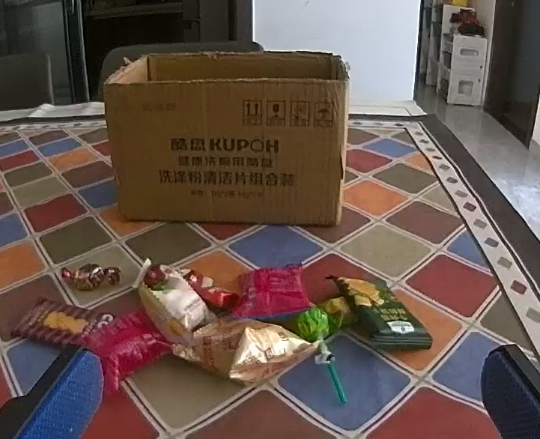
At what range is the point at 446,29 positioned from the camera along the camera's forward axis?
3520 millimetres

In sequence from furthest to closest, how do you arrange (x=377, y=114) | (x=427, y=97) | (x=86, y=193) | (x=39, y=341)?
(x=427, y=97), (x=377, y=114), (x=86, y=193), (x=39, y=341)

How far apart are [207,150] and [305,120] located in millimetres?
96

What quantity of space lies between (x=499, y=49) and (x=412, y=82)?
220.4 centimetres

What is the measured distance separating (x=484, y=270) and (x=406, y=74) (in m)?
1.37

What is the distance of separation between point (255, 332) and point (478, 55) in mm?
3739

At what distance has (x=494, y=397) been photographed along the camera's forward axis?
0.10 meters

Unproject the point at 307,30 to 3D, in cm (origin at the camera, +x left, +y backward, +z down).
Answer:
(-12.8, -153.5, -66.7)

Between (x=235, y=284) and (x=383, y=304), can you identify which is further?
(x=235, y=284)

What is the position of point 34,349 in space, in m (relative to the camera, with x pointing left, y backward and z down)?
(0.182, -0.313, 0.100)

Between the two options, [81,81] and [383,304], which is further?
[81,81]

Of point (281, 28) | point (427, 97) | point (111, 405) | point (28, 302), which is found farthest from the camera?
point (427, 97)

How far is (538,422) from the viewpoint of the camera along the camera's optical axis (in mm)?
74

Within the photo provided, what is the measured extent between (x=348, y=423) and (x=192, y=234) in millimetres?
260

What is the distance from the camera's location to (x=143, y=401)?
0.912 ft

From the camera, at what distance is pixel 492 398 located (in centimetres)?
9.7

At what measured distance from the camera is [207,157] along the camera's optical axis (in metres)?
0.43

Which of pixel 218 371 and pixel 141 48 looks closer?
pixel 218 371

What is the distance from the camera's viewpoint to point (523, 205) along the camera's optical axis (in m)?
2.04

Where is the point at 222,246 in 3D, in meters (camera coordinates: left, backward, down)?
(0.045, -0.439, 0.025)

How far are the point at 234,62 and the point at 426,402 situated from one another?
16.56 inches

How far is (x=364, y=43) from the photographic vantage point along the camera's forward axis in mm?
1548

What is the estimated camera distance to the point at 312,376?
0.976 feet
